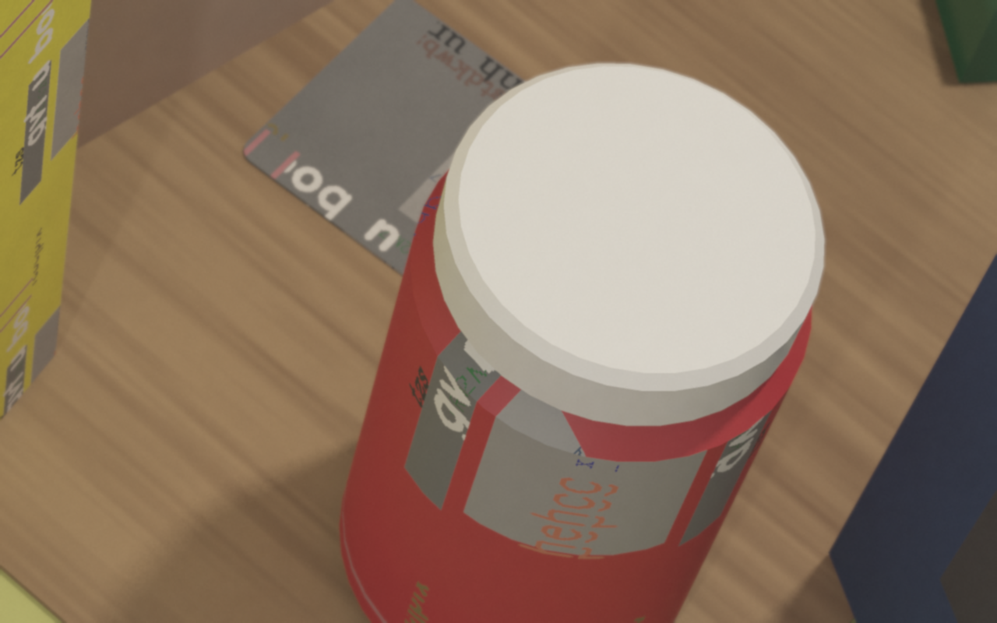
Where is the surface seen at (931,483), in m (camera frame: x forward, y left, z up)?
(0.566, -0.076, -0.030)

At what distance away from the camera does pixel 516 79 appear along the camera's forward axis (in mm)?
661

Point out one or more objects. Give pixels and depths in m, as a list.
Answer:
- jar [581,355]: 0.491 m

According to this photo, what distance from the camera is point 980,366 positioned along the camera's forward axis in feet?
1.766

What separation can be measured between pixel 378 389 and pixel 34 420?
8.6cm

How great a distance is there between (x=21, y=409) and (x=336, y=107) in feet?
0.309

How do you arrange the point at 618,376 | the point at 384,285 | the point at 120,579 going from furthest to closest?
the point at 384,285 → the point at 120,579 → the point at 618,376

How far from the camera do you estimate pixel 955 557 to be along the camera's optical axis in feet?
1.843

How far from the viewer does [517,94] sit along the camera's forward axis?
1.688 ft

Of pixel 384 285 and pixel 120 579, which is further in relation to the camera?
pixel 384 285

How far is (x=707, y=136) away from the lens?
516 millimetres

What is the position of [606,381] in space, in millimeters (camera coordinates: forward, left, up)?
(492, -16, -11)

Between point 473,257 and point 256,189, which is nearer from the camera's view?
point 473,257

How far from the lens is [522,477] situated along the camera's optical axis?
1.693ft

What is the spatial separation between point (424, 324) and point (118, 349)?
0.118 m

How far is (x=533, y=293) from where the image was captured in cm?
49.6

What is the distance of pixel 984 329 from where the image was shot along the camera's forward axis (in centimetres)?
53.4

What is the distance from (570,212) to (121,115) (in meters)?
0.160
